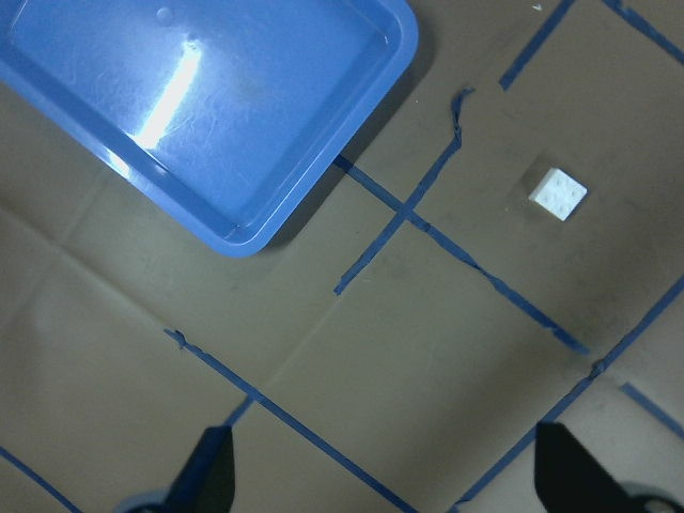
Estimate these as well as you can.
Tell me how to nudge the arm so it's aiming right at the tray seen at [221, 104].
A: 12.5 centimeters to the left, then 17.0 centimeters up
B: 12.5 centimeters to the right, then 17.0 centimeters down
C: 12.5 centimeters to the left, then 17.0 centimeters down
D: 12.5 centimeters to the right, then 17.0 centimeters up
A
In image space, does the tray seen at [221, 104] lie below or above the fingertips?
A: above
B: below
A
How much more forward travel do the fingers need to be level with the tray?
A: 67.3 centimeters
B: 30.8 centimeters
B
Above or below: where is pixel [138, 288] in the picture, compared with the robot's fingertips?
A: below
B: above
B
